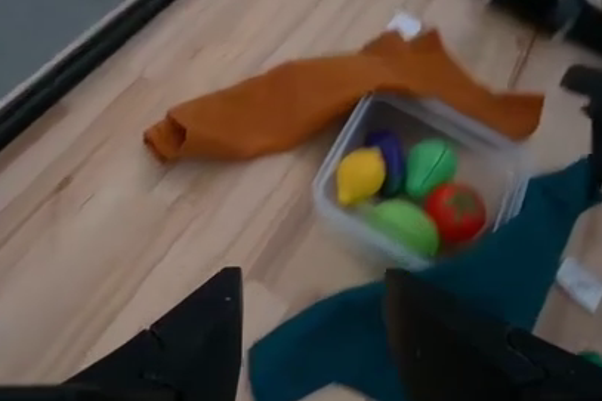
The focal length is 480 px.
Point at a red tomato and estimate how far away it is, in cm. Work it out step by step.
Location: (453, 200)
Endpoints: (435, 223), (480, 198)
Size in the image = sqrt((480 - 435)^2 + (223 - 198)^2) = 51 px
True size: about 5.0 cm
Distance = focal length * true size / size in the image = 480 * 5.0 / 51 = 47.1 cm
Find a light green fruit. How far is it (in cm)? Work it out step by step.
Location: (431, 162)
Endpoints: (405, 181), (451, 149)
Size in the image = sqrt((451 - 405)^2 + (181 - 149)^2) = 56 px
True size: about 5.3 cm
Distance = focal length * true size / size in the image = 480 * 5.3 / 56 = 45.4 cm
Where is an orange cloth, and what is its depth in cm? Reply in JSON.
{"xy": [249, 120], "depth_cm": 48.5}
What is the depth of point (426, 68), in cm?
55.1
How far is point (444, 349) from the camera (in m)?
0.077
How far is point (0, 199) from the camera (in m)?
0.415
